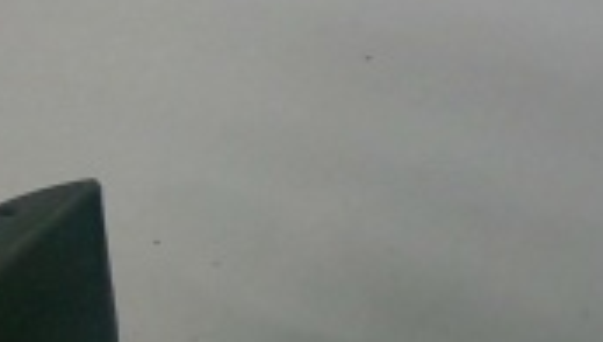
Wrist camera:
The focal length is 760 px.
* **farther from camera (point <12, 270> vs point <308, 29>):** Point <308, 29>
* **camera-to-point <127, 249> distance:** 0.142 m
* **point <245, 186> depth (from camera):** 0.142 m
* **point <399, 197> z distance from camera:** 0.133 m
